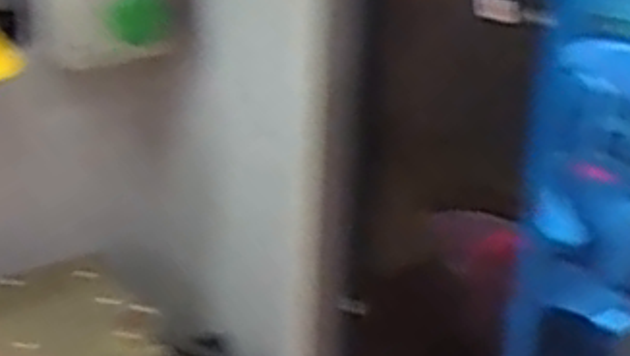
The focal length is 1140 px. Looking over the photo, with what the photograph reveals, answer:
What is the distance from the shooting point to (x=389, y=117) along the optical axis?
3.264 ft

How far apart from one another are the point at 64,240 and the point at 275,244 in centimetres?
16.5

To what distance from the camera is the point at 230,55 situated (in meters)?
0.803

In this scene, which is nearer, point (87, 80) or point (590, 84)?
point (87, 80)

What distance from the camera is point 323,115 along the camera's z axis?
0.685 metres

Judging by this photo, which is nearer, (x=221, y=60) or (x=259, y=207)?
(x=221, y=60)

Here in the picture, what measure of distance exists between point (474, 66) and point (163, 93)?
0.291 m

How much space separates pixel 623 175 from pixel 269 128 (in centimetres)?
34.9

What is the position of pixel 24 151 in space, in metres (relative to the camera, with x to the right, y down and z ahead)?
(-0.213, -0.019, 0.828)

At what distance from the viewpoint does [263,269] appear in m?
0.921

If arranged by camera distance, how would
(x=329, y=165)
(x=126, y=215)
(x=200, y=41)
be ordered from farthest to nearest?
(x=126, y=215) > (x=200, y=41) > (x=329, y=165)

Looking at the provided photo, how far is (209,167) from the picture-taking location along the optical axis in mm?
868

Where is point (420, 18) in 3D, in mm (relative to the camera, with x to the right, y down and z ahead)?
(85, -129, 925)

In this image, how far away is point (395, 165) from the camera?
1.031m

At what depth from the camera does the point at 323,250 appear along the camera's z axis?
766 millimetres

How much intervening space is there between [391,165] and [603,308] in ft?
0.715

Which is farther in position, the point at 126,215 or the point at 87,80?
the point at 126,215

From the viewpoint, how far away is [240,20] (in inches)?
30.73

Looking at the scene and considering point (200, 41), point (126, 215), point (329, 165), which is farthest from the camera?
point (126, 215)

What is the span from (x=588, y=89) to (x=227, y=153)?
0.304 meters

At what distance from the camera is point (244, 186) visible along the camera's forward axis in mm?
886

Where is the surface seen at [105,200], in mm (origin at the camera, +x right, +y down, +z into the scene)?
(-161, 17, 872)

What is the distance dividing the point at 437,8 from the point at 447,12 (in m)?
0.010
